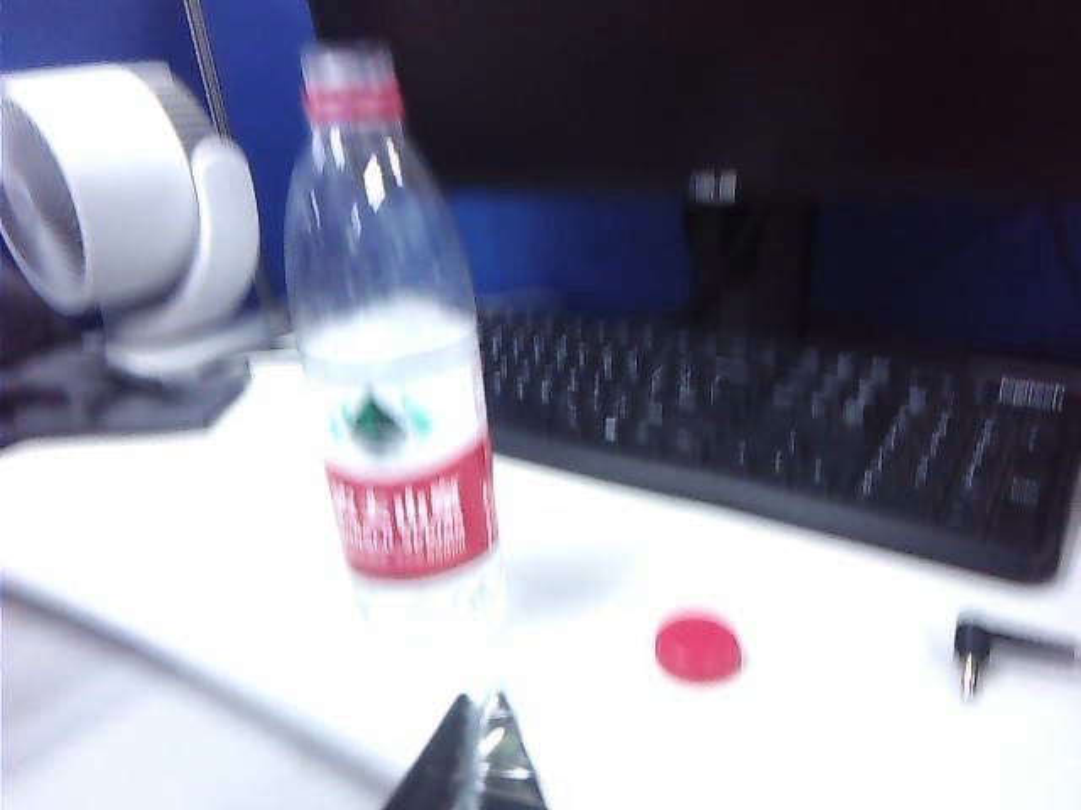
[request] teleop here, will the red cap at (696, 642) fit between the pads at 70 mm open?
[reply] Yes.
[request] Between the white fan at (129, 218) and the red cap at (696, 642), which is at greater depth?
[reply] The white fan.
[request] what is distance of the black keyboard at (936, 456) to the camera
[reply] Approximately 359 mm.
